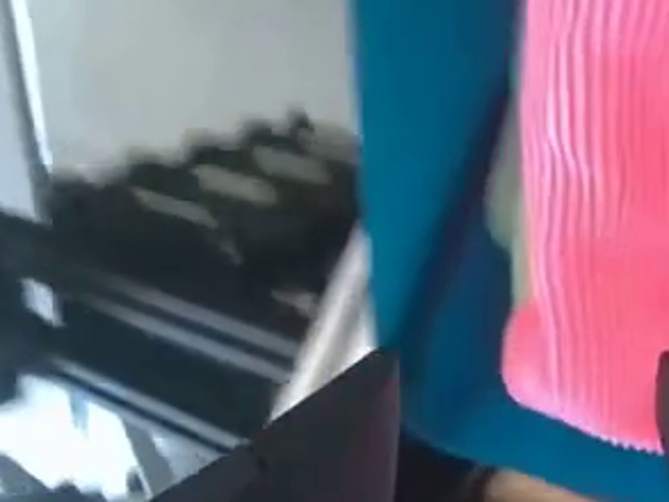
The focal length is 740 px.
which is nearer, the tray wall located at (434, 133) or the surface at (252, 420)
The tray wall located at (434, 133)
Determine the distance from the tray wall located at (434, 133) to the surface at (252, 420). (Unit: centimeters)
17.7 centimeters
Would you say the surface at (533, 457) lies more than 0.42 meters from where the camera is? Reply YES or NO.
NO
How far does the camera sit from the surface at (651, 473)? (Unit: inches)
6.8 inches
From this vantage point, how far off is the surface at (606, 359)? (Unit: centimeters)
12.5 centimeters
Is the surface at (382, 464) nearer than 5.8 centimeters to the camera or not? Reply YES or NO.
NO
